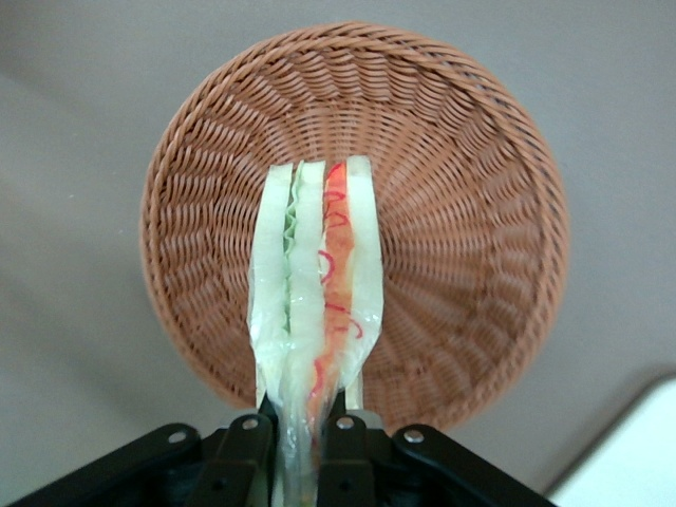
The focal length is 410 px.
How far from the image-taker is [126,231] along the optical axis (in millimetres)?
356

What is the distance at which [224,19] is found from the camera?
308mm

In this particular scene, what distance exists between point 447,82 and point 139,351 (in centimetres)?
34.4

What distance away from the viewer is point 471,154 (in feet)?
0.947

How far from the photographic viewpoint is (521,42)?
0.285 meters

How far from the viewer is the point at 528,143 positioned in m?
0.245

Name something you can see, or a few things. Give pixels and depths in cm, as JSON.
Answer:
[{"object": "basket", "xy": [465, 211], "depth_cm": 29.9}, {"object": "sandwich", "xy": [318, 275], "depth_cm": 15.3}, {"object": "tray", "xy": [639, 455], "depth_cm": 33.4}]

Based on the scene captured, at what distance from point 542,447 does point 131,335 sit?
37.8 cm

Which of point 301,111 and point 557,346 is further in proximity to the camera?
point 557,346

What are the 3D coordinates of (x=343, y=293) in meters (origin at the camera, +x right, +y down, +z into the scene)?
(0.001, 0.012, 0.150)

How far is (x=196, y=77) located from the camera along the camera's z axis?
1.050ft

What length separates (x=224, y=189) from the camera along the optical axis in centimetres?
32.4

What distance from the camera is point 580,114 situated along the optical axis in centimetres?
28.9

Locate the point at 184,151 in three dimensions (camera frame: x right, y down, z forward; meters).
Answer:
(-0.110, -0.075, 0.287)

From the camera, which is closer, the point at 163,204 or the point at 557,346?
the point at 163,204

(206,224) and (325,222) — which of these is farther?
(206,224)

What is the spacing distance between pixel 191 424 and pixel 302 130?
29.1 cm

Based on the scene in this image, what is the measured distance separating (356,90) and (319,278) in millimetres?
187
